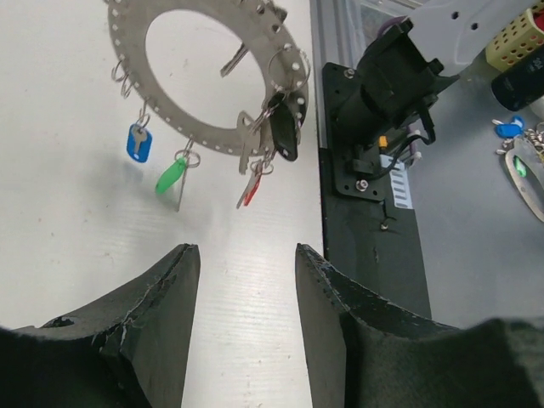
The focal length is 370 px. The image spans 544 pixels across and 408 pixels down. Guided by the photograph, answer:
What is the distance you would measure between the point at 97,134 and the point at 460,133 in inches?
19.77

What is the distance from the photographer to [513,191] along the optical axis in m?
0.565

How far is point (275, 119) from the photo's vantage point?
0.715ft

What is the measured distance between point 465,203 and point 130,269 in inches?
17.16

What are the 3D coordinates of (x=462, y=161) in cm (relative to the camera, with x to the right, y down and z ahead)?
(27.3, -6.0, 54.4)

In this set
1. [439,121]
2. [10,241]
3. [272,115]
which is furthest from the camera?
[439,121]

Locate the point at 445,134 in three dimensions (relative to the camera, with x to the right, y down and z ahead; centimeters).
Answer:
(25.3, -10.1, 55.4)

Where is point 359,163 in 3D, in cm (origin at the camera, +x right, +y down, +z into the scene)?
(10.3, -4.8, 44.7)

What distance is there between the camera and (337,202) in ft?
1.408

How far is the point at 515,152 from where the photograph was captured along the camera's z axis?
1.943ft

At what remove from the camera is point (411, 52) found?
350 millimetres

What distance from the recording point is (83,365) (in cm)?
4.8

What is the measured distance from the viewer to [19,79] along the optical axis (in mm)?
336

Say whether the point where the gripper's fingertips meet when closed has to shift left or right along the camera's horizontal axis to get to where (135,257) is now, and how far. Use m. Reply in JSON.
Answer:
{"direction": "left", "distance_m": 0.110}

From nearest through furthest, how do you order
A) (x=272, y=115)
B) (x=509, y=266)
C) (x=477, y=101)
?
(x=272, y=115), (x=509, y=266), (x=477, y=101)

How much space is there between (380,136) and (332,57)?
15.0cm

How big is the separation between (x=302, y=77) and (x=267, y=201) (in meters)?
0.201

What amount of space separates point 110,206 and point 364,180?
0.935ft

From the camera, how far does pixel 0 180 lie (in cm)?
29.8

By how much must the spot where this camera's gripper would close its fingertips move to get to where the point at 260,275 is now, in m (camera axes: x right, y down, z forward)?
(-0.001, 0.050, 0.210)

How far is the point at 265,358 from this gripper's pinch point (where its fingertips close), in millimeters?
219

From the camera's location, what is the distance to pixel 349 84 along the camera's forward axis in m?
0.502

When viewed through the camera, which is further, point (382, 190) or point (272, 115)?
point (382, 190)

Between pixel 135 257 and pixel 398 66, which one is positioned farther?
pixel 398 66

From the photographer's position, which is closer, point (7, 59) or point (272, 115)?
point (272, 115)

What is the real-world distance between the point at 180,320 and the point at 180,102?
0.329 meters

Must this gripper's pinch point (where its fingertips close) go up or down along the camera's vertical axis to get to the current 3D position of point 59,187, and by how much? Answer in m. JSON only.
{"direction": "up", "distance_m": 0.035}
